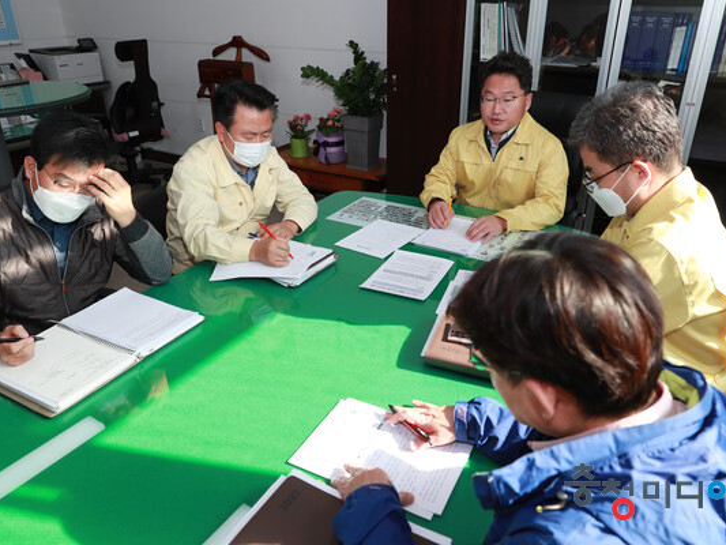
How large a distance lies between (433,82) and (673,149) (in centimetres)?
211

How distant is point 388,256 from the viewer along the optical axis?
1763 millimetres

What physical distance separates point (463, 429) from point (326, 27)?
12.0 feet

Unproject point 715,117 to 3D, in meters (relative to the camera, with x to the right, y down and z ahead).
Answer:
(1.91, -0.84, 2.90)

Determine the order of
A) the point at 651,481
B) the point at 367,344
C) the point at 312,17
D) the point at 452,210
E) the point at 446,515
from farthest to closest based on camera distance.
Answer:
the point at 312,17
the point at 452,210
the point at 367,344
the point at 446,515
the point at 651,481

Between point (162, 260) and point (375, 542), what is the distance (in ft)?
3.86

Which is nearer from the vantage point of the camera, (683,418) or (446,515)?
(683,418)

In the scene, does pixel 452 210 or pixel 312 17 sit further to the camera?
pixel 312 17

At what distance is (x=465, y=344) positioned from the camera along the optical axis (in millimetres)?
1231

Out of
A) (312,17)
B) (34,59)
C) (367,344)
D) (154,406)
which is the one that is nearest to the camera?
(154,406)

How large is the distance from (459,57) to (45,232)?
8.06 feet

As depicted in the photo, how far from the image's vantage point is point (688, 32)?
8.97 feet

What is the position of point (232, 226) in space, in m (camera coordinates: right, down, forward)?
(-0.49, -0.17, 2.00)

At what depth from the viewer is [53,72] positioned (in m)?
4.86

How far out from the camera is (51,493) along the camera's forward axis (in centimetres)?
91

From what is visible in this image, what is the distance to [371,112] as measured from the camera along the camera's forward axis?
3.66 meters

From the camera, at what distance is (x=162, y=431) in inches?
40.8

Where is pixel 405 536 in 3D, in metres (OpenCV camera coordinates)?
(0.06, 0.39, 0.79)

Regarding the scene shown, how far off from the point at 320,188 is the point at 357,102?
678mm

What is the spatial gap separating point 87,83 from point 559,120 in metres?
4.60

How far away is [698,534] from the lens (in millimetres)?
625

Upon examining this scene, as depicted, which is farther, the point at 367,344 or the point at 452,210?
the point at 452,210

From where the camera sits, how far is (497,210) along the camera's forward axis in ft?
7.28
